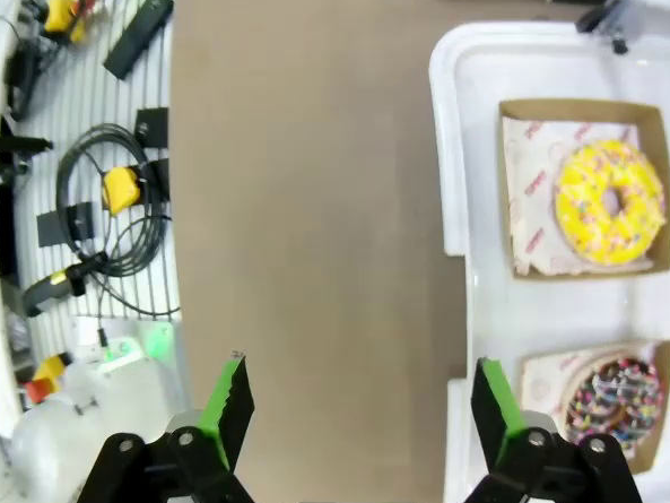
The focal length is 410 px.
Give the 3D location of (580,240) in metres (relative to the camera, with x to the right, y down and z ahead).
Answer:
(0.179, -0.009, 0.263)

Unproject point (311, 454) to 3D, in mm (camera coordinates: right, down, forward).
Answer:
(-24, 196, 363)

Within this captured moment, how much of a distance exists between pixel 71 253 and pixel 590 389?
28.77 inches

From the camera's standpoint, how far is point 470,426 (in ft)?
1.03

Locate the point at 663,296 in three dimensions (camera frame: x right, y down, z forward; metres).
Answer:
(0.283, 0.038, 0.271)

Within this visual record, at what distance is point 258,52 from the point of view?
34.5cm

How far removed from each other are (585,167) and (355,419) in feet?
0.94

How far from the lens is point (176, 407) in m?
0.56

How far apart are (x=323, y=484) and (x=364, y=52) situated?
406 mm

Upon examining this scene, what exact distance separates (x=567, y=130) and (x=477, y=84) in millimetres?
83

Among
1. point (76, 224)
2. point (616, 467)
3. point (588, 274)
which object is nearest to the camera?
point (616, 467)

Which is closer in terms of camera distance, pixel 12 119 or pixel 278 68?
pixel 278 68

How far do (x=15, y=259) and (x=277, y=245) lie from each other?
0.65m

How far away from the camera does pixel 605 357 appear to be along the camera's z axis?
0.27 metres

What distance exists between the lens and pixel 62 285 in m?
0.56

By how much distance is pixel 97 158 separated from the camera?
0.57 metres

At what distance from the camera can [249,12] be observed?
34.4 cm

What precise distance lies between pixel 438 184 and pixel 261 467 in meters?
0.32

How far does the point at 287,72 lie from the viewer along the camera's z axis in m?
0.34

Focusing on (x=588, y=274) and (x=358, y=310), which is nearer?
(x=588, y=274)

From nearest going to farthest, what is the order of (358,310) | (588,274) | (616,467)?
1. (616,467)
2. (588,274)
3. (358,310)

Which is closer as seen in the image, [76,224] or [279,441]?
[279,441]

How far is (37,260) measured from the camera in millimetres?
620
